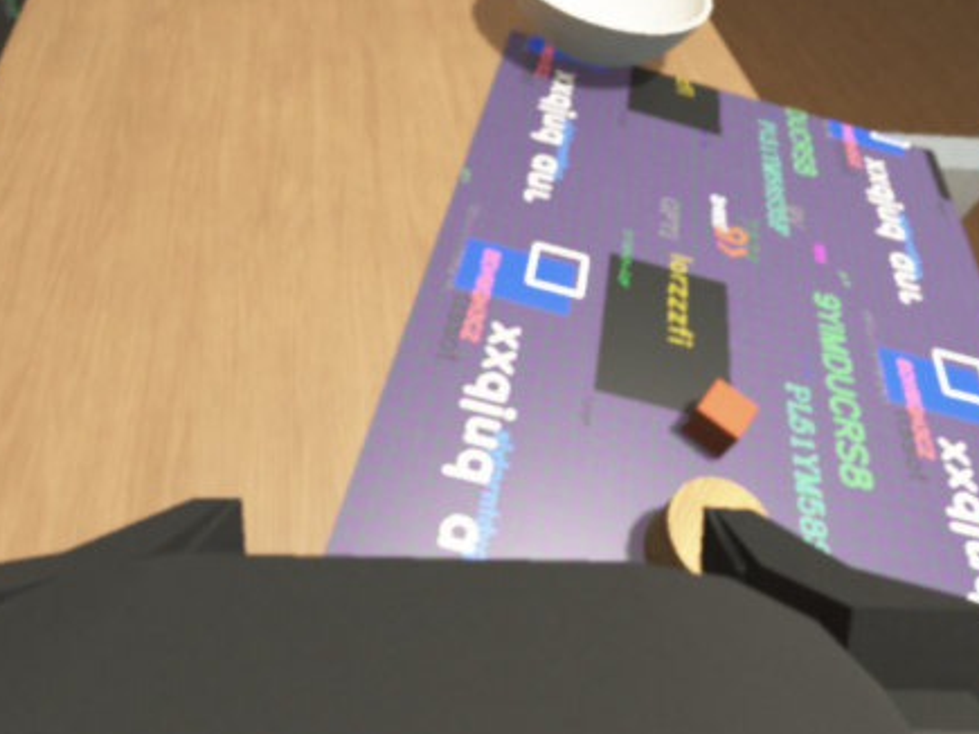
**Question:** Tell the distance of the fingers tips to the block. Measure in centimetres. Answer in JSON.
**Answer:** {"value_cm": 23.5}

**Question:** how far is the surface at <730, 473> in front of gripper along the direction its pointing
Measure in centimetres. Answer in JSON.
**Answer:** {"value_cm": 21.1}

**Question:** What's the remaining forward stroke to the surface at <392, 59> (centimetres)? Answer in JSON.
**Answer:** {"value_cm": 41.2}

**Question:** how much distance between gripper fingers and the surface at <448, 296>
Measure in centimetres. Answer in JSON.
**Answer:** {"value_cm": 26.0}

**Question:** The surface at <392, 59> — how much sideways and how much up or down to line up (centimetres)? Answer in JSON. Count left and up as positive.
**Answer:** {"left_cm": 9.5, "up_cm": 15.1}

